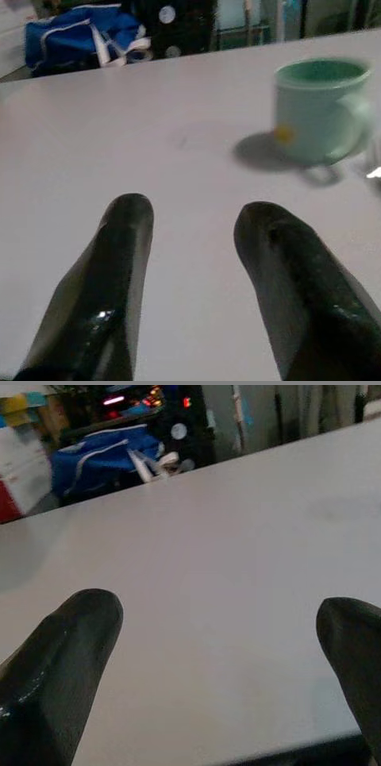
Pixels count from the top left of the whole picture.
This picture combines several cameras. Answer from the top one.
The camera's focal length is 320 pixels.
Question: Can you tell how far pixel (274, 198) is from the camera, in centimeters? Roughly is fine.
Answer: 27

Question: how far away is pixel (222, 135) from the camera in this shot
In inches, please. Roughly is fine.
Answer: 14

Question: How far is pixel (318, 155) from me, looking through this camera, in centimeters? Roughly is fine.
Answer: 29

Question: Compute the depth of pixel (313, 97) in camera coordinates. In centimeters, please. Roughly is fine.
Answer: 26

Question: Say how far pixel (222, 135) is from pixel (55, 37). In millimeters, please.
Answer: 671

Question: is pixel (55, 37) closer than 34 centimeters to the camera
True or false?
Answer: false

